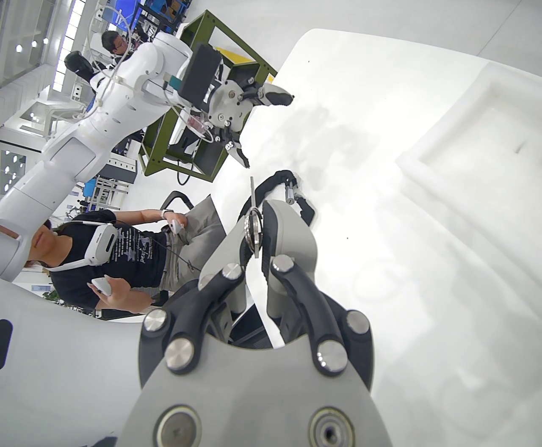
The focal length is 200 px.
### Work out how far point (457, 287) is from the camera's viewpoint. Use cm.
around 23.8 cm

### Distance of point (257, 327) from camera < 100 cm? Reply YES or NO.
YES

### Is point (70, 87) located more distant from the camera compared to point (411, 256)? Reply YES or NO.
YES

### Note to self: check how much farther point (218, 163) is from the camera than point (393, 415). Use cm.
around 80.2 cm

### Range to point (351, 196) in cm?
around 36.5 cm

